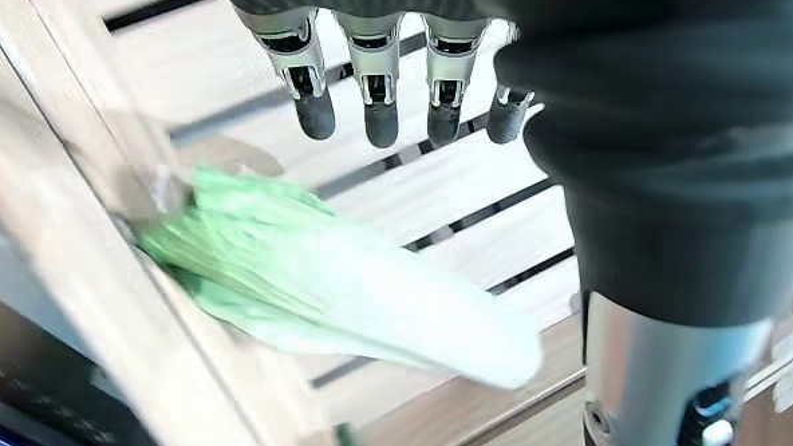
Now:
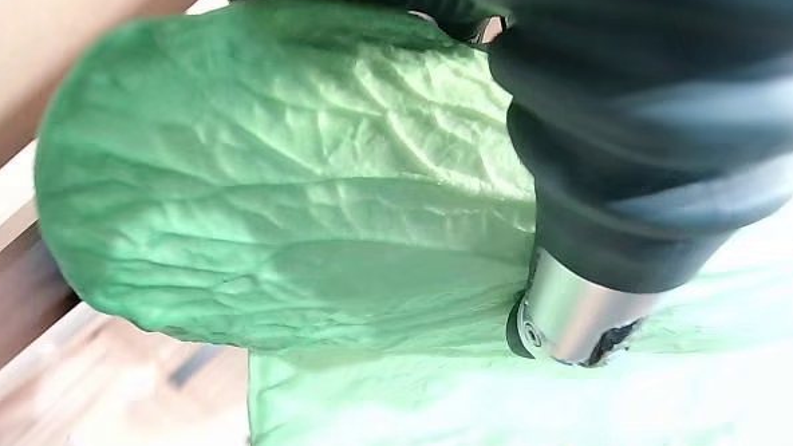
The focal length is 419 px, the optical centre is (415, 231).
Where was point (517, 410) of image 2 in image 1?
out of view
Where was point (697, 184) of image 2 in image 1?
moved
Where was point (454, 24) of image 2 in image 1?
moved
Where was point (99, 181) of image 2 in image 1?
out of view
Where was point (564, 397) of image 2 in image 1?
out of view
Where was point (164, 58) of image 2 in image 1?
out of view
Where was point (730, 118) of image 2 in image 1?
moved
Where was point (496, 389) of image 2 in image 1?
out of view
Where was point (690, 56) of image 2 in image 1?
on the gripper
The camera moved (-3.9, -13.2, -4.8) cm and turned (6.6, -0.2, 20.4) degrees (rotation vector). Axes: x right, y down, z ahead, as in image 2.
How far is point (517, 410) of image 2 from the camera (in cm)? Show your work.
In image 1: out of view, so can't triangulate
Depth by eye ≈ 13.8 cm
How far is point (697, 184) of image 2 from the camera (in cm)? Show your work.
In image 1: it moved, so can't triangulate
Depth by eye ≈ 5.4 cm
